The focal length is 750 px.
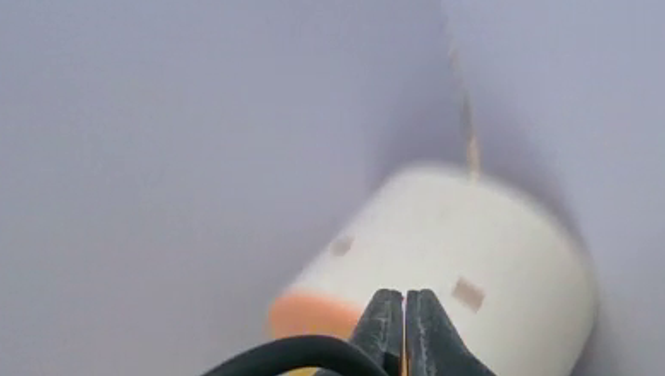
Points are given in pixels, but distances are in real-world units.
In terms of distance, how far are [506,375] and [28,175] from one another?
38.7cm

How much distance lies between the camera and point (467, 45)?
0.631m

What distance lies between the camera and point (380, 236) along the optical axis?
565mm

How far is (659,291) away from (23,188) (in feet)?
1.568

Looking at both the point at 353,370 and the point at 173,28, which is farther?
the point at 173,28

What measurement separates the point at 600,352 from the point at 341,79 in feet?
1.105

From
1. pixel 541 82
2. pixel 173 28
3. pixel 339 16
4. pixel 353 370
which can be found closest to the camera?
pixel 353 370

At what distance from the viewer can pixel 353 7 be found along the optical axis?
0.612 metres

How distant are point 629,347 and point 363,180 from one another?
0.282 meters

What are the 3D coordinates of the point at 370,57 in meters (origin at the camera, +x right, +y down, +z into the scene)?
(0.034, -0.111, 0.641)

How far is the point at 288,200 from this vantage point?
2.247ft

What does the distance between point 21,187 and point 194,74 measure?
0.156 m

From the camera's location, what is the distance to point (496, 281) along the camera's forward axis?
0.531 metres

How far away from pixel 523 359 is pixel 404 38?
29.1 centimetres

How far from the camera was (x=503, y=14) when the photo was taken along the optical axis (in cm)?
53.7

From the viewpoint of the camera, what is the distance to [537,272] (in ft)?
1.799

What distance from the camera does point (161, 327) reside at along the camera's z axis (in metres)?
0.707

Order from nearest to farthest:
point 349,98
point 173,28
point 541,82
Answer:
point 541,82, point 173,28, point 349,98

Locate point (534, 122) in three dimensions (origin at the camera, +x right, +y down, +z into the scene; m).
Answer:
(0.158, -0.051, 0.570)

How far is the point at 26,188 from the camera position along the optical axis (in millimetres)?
594

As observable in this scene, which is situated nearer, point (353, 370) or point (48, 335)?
point (353, 370)

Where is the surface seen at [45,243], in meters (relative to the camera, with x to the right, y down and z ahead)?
(-0.229, 0.046, 0.622)

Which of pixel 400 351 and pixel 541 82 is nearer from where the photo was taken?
pixel 400 351
